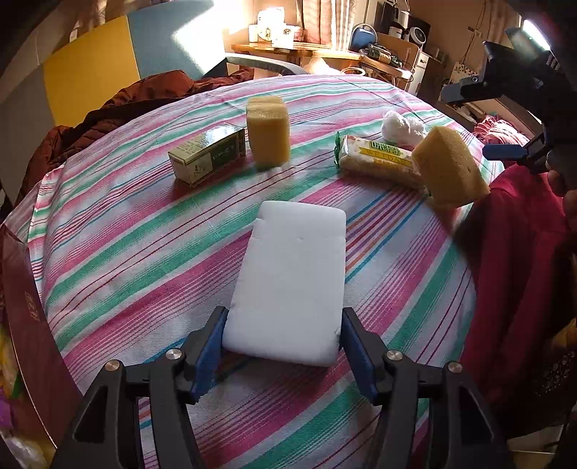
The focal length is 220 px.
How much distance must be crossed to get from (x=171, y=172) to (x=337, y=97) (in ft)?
1.076

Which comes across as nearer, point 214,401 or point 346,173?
point 214,401

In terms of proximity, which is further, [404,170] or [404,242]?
[404,170]

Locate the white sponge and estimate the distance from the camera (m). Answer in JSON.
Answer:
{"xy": [288, 284], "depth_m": 0.113}

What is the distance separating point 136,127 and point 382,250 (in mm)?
380

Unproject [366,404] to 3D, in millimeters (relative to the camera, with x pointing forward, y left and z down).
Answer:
(95, -46, 84)

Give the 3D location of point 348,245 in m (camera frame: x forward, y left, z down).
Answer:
(0.153, -0.047, -0.005)

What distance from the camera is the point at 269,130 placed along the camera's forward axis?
0.163 metres

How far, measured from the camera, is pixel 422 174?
18.4 centimetres

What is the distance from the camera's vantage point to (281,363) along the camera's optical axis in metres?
0.109

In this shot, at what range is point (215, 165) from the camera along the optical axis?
18.8 cm

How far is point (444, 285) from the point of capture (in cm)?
13.7

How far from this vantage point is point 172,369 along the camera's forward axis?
0.210 ft

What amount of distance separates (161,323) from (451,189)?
0.818ft

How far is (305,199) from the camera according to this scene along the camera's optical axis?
177mm

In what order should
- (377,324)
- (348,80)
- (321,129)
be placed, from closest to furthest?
(377,324)
(321,129)
(348,80)

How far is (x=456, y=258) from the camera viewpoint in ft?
0.497

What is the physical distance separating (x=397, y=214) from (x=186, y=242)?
0.173 meters
